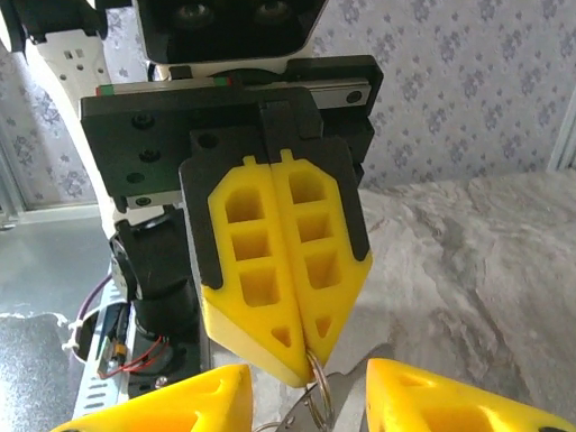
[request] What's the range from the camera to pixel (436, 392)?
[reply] From the viewpoint of this photo, pixel (436, 392) is 7.4 centimeters away.
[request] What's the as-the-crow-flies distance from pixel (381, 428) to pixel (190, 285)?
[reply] As the crow flies, pixel (381, 428) to pixel (190, 285) is 41.9 centimeters.
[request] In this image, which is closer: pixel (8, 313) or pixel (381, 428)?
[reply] Between pixel (381, 428) and pixel (8, 313), the nearer to the camera turns out to be pixel (381, 428).
